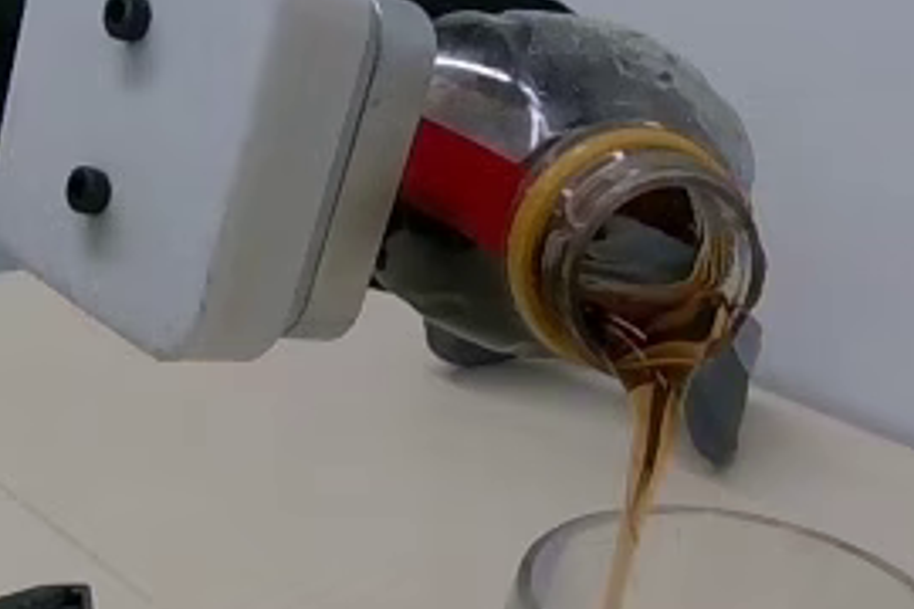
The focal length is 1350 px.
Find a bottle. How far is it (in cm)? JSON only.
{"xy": [577, 187], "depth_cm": 15.3}
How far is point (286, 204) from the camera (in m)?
0.15
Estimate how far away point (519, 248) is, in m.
0.16
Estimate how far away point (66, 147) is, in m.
0.16
